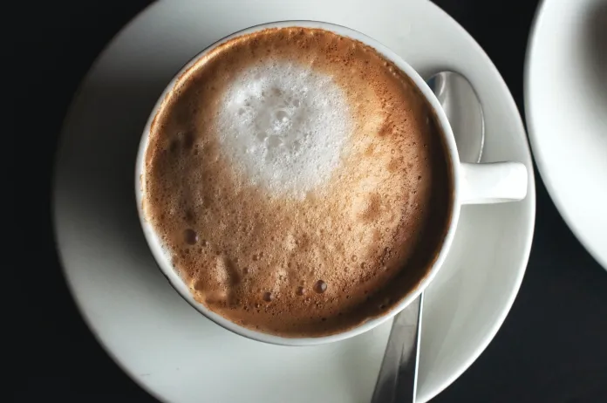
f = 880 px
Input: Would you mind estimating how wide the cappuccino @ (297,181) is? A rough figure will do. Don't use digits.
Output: Nine centimetres
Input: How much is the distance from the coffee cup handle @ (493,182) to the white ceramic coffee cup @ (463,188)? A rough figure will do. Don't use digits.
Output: One centimetre
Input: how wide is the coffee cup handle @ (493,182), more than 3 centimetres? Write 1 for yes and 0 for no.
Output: 0
